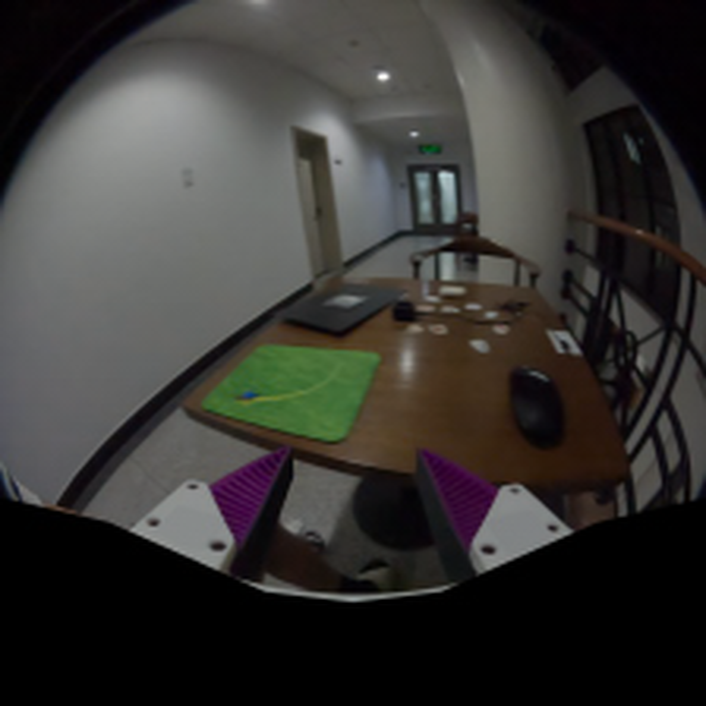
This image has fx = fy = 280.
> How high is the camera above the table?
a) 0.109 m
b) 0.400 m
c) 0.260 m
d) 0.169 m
c) 0.260 m
